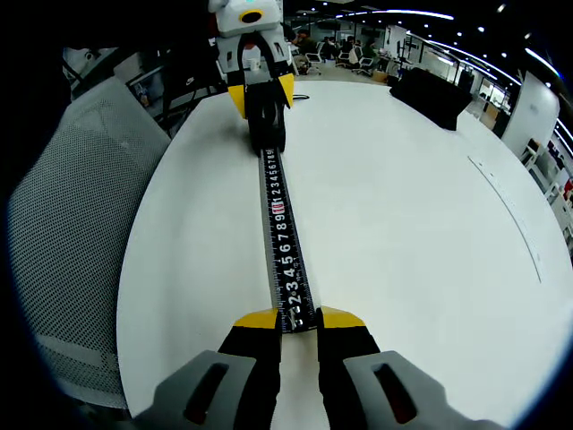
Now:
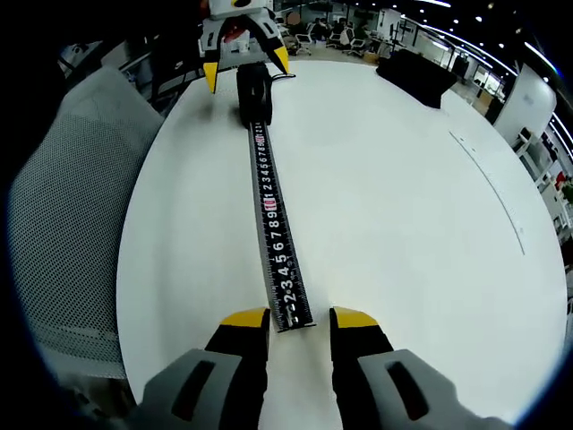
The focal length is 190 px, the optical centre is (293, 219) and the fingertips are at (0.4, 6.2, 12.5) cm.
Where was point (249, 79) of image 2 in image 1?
[259, 100]
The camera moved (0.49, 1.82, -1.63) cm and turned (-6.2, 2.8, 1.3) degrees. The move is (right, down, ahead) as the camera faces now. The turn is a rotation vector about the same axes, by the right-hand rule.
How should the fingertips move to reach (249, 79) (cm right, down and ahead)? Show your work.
Same point in image 1: (259, 100)
Lens distortion: too large to triangulate
Estimated depth ≈ 19.2 cm
Right of the camera ≈ -5.7 cm
Down from the camera ≈ -18.2 cm
From the fingertips = (right, down, depth) - fingertips = (-5.7, -18.2, 19.2) - (0.4, 6.2, 12.5) = (-6.1, -24.4, 6.7) cm
Is that point where the fingertips would close? no
